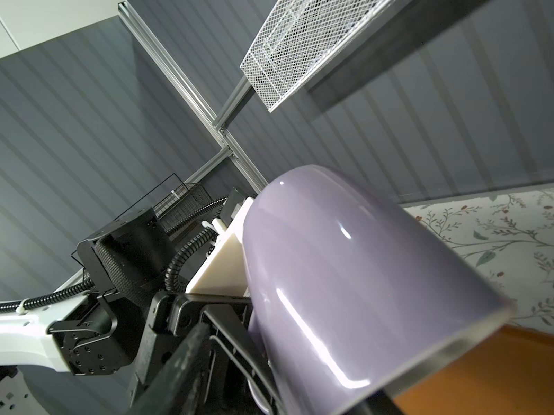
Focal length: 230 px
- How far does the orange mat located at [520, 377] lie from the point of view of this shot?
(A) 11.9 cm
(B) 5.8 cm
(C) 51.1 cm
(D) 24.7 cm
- D
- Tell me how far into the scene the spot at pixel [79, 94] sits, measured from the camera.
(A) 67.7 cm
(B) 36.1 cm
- A
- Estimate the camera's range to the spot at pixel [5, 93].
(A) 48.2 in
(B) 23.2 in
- B
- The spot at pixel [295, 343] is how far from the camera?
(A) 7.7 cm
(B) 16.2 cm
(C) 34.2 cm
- A
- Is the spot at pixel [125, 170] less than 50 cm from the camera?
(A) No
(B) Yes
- A
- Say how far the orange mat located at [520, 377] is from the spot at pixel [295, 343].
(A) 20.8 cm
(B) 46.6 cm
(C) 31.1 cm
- C
